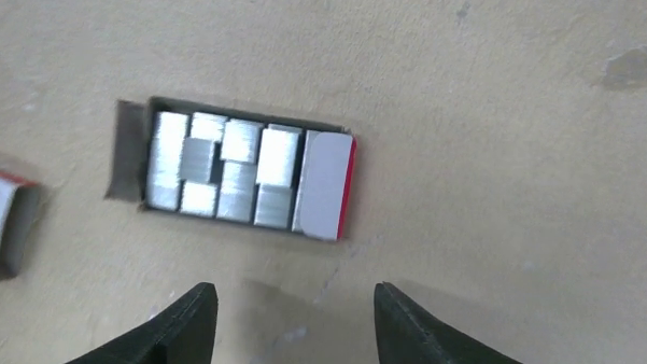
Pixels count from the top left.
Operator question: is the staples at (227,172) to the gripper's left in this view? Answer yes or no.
Yes
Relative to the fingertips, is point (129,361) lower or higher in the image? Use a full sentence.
In the image, point (129,361) appears lower than the fingertips.
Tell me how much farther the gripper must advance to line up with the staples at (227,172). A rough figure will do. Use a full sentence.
Ignoring sideways offset, the staples at (227,172) is ahead of the fingertips along the gripper's axis by 4 centimeters.
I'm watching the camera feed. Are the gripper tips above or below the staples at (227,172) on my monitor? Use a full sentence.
The gripper tips appear below the staples at (227,172) in the image.
